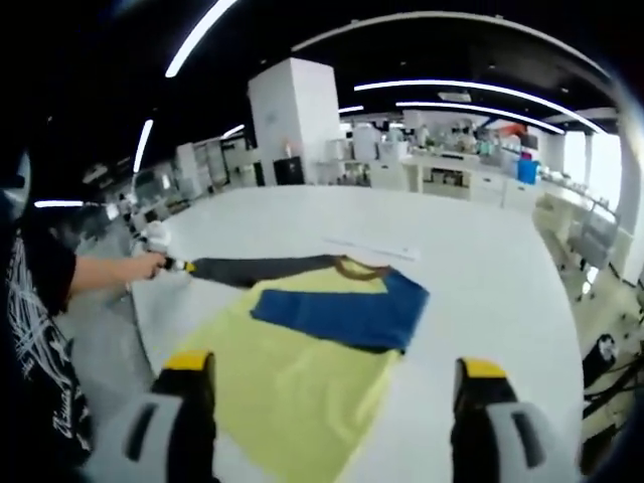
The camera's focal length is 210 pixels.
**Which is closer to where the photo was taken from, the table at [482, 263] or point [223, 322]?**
Point [223, 322].

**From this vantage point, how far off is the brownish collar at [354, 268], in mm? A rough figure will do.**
Approximately 484 millimeters.

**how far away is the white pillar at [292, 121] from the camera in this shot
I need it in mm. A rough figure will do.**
Roughly 2354 millimeters.

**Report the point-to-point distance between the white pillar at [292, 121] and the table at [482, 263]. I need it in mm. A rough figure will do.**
That's roughly 2814 millimeters.

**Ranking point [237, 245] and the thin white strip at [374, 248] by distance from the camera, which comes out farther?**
It's point [237, 245].

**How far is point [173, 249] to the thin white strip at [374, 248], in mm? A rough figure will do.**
Approximately 852 millimeters.

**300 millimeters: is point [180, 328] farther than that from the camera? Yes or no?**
yes

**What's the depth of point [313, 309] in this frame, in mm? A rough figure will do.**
Approximately 388 millimeters.

